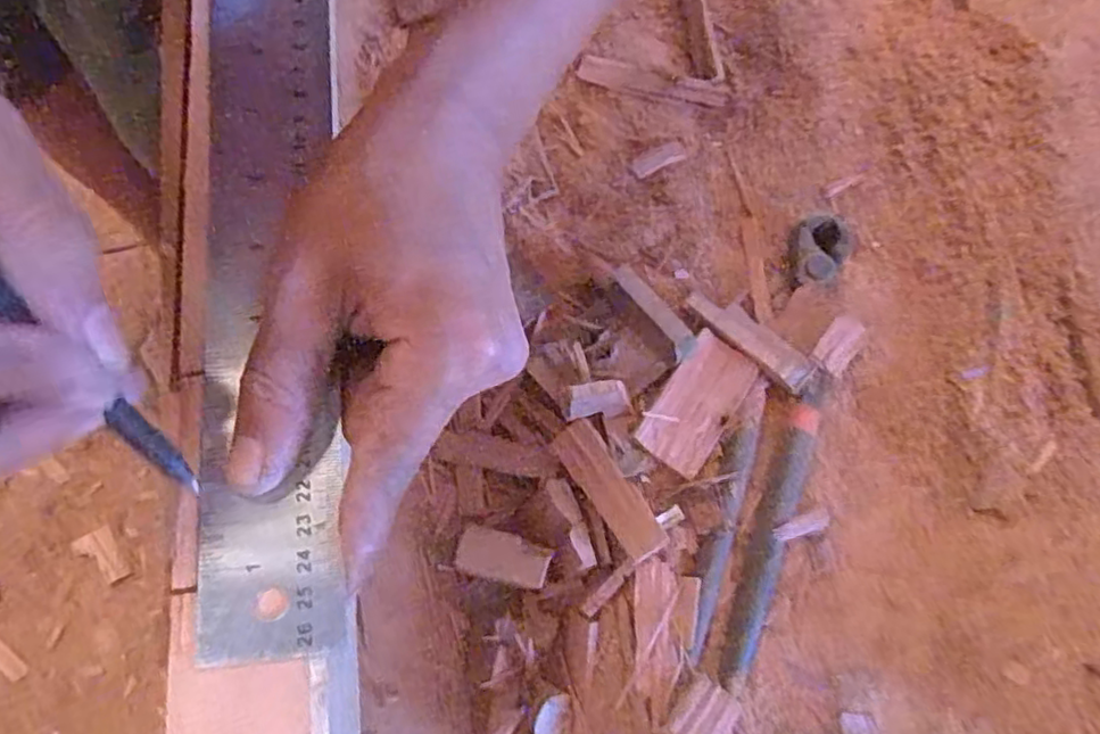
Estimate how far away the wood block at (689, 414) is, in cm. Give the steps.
Endpoints: (735, 350), (657, 462)
True size ≈ 6.0 cm
Size in the image = √((735 - 657)² + (462 - 350)²) = 136 px
Focal length ≈ 730 px
Distance from the camera = focal length · true size / size in the image = 730 · 6.0 / 136 = 32.2 cm
